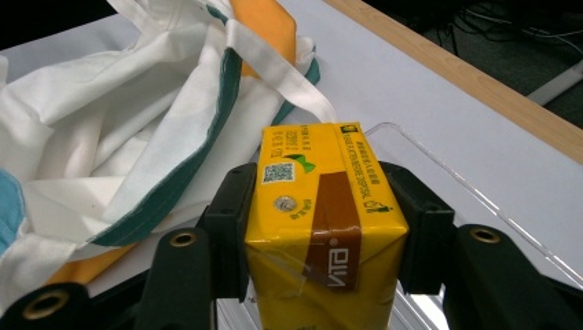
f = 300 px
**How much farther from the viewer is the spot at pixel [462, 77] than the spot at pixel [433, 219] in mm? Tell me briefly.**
Estimated 314 millimeters.

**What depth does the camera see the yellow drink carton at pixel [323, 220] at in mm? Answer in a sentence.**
That's 75 millimeters.

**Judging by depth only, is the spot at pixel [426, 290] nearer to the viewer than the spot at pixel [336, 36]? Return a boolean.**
True

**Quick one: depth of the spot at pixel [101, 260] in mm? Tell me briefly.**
About 223 millimeters.

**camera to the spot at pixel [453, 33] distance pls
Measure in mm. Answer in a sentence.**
Its depth is about 1526 millimeters.

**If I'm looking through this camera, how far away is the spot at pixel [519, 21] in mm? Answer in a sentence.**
The spot at pixel [519, 21] sits about 1496 millimeters away.

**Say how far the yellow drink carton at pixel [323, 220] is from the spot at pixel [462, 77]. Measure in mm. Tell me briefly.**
Roughly 396 millimeters.

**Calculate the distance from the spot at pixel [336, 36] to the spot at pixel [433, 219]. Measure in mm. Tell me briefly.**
roughly 387 millimeters

